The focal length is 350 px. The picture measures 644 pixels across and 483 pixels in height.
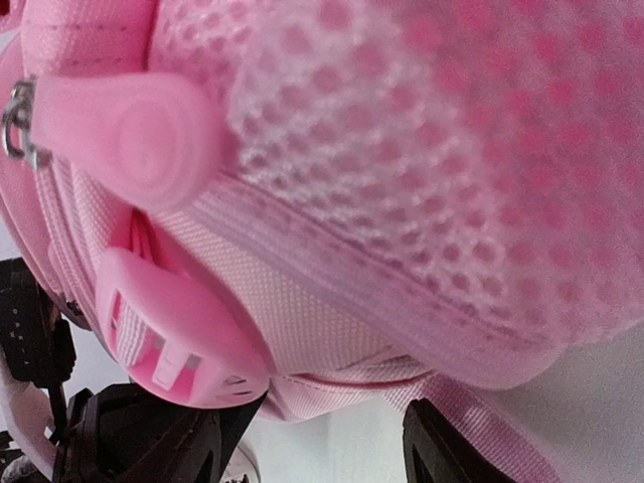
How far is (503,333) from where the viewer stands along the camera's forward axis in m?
0.060

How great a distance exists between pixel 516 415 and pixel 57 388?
0.557 ft

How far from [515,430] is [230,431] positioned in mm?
129

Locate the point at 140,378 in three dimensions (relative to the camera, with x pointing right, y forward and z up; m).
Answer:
(-0.049, 0.084, -0.038)

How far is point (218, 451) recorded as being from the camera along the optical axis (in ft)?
0.279

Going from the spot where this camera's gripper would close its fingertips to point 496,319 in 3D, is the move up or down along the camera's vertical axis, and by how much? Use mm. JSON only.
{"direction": "up", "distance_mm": 36}

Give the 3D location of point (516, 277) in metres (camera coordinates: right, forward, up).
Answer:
(0.036, 0.055, -0.006)

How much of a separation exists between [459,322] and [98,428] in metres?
0.148

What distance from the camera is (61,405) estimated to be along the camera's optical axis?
120 millimetres

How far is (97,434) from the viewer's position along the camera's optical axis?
0.358 ft

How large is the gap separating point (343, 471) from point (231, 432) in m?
0.057

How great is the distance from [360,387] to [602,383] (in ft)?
0.208

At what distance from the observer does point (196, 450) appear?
7.0 centimetres

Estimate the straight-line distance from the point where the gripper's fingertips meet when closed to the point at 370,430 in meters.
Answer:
0.036

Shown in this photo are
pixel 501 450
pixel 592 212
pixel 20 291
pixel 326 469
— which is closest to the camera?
pixel 592 212

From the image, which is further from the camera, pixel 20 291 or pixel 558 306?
pixel 20 291

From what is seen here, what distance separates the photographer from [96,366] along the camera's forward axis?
642 millimetres

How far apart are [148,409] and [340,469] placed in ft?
0.299

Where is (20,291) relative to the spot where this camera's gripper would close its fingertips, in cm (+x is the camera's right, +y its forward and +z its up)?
(-11.7, 0.7, 3.2)

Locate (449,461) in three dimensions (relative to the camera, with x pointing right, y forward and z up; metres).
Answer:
(0.031, 0.065, -0.051)

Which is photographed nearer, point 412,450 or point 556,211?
point 556,211

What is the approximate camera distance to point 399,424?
4.10 inches

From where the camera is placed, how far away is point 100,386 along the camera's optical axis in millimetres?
650

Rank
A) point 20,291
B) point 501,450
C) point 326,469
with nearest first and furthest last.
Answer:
point 501,450
point 20,291
point 326,469

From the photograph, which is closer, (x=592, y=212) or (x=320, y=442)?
(x=592, y=212)

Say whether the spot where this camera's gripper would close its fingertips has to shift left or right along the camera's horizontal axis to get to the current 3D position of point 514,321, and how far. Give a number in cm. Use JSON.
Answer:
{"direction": "right", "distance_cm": 3.6}

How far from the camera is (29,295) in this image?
0.339 feet
